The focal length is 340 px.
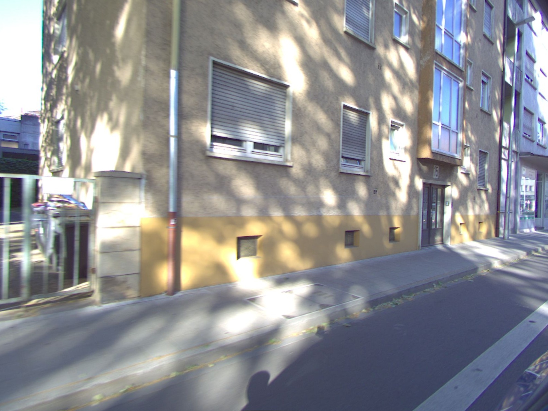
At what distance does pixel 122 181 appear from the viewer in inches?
173

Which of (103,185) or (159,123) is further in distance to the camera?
(159,123)

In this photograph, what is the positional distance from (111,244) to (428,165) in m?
9.16

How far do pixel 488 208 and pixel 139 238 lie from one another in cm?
1415

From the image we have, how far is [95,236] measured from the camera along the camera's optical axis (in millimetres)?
4351

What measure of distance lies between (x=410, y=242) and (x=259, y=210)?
563 centimetres

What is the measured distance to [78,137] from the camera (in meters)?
7.51

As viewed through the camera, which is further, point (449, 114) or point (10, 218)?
point (449, 114)

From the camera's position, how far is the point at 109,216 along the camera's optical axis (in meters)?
4.29

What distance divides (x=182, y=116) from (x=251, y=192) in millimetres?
1687

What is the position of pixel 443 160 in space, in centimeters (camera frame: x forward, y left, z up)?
(1070, -523, 134)

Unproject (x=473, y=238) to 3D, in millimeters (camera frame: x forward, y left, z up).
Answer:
(12965, -7437, -1195)

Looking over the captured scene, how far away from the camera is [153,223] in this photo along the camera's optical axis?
4701mm

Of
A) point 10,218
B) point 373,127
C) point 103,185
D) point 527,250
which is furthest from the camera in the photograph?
point 527,250

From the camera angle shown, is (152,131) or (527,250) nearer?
(152,131)

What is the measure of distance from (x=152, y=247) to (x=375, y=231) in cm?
564

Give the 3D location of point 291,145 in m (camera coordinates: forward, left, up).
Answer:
(6.49, -0.33, 1.10)

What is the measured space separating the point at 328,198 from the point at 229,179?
2.55m

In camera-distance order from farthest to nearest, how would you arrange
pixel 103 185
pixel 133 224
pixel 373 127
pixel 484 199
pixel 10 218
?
pixel 484 199, pixel 373 127, pixel 133 224, pixel 103 185, pixel 10 218

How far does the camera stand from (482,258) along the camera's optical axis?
8.90m

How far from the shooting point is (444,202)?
37.8 ft

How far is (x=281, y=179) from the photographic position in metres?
6.33

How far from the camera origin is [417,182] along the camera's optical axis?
32.5 feet
